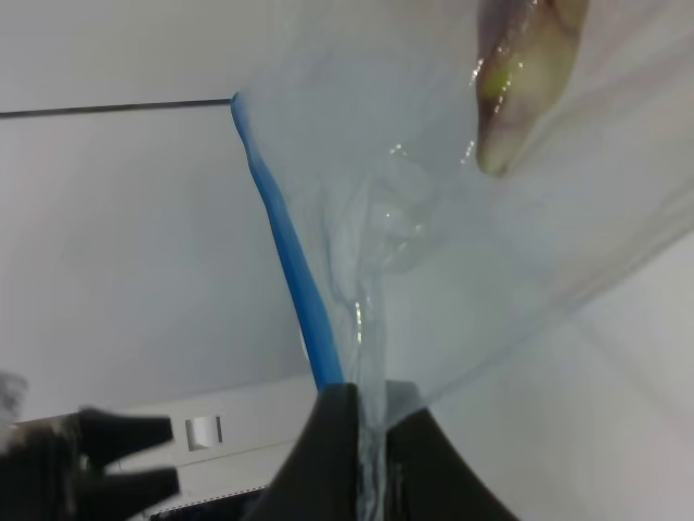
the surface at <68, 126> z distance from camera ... 0.615 m
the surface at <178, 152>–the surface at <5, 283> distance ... 0.223 m
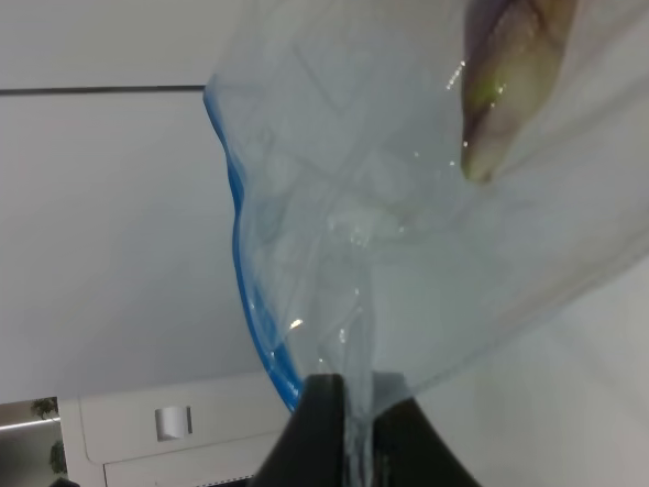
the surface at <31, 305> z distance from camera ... 0.709 m
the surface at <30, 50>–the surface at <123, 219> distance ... 0.181 m
